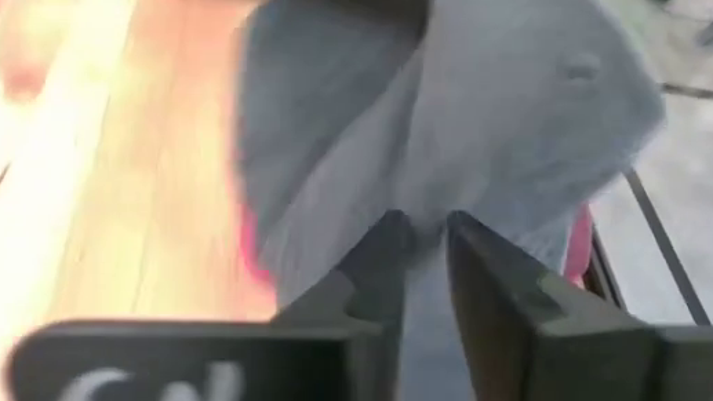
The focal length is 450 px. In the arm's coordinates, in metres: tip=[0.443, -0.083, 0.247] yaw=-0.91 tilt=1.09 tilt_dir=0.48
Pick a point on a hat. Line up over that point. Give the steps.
Hat: at (421, 194)
Where the gripper would land: (419, 245)
Gap right in the image ≈ -0.001 m
Gap up in the image ≈ 0.012 m
Image right, in the arm's axes = (cos(yaw), sin(yaw)) = (cos(-0.91), sin(-0.91)) = (0.614, -0.790)
Image up, in the arm's axes = (-sin(yaw), cos(yaw)) = (0.790, 0.614)
Move = gap right × image right + gap up × image up = -0.001 × (0.614, -0.790) + 0.012 × (0.790, 0.614) = (0.009, 0.008) m
New position = tip + move = (0.443, -0.083) + (0.009, 0.008) = (0.452, -0.075) m
Length of the move = √(0.009² + 0.008²) = 0.012 m
Lined up already (within 0.02 m)? 0.012 < 0.02, so yes
